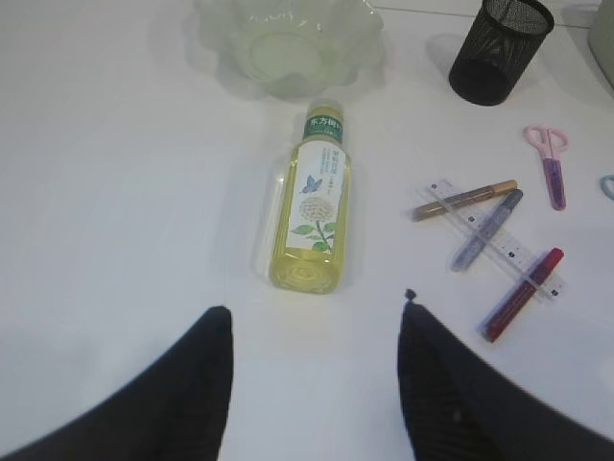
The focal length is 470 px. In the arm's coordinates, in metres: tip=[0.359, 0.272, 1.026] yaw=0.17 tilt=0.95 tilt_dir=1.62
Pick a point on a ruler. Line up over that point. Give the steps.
Ruler: pixel (510, 254)
Where the gripper would land: (248, 456)
Gap right in the picture ≈ 0.238 m
Gap up in the picture ≈ 0.179 m
Picture right, in the arm's axes = (cos(yaw), sin(yaw)) = (cos(0.17), sin(0.17)) = (0.986, 0.169)
Picture up, in the arm's axes = (-sin(yaw), cos(yaw)) = (-0.169, 0.986)
Move = gap right × picture right + gap up × picture up = 0.238 × (0.986, 0.169) + 0.179 × (-0.169, 0.986) = (0.204, 0.217) m
New position = tip + move = (0.359, 0.272) + (0.204, 0.217) = (0.563, 0.489) m
Length of the move = √(0.204² + 0.217²) = 0.298 m
Lined up before moving (within 0.02 m)? 0.298 ≥ 0.02, so no
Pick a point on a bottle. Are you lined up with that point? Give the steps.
Bottle: pixel (310, 240)
Where the gripper would land: (248, 456)
Gap right in the picture ≈ 0.033 m
Gap up in the picture ≈ 0.147 m
Picture right, in the arm's axes = (cos(yaw), sin(yaw)) = (cos(0.17), sin(0.17)) = (0.986, 0.169)
Picture up, in the arm's axes = (-sin(yaw), cos(yaw)) = (-0.169, 0.986)
Move = gap right × picture right + gap up × picture up = 0.033 × (0.986, 0.169) + 0.147 × (-0.169, 0.986) = (0.008, 0.151) m
New position = tip + move = (0.359, 0.272) + (0.008, 0.151) = (0.367, 0.423) m
Length of the move = √(0.008² + 0.151²) = 0.151 m
Lined up (within 0.02 m)? 0.151 ≥ 0.02, so no
